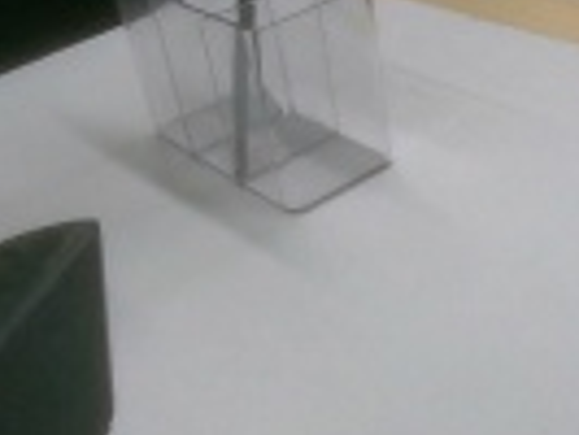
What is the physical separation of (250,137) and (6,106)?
206mm

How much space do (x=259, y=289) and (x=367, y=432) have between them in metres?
0.088

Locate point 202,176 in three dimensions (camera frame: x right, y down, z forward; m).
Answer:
(-0.040, -0.019, 0.447)

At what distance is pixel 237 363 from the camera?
337 millimetres

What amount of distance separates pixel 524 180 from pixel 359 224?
7.4cm

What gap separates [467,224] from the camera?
0.382 meters

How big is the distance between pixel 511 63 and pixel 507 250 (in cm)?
16.2

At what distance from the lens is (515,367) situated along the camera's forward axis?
1.024 feet

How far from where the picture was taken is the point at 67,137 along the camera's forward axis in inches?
19.75

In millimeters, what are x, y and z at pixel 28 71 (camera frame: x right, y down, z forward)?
(-156, -88, 584)

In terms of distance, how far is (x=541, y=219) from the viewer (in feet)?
1.232

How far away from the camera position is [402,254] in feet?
1.225

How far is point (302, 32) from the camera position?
371 millimetres

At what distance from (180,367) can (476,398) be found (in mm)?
106

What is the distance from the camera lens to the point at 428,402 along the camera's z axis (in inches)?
12.03

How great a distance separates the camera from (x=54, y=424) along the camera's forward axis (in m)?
0.087

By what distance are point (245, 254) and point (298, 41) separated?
0.292ft

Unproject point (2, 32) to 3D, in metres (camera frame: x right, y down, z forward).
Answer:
(-0.289, -0.188, 0.982)
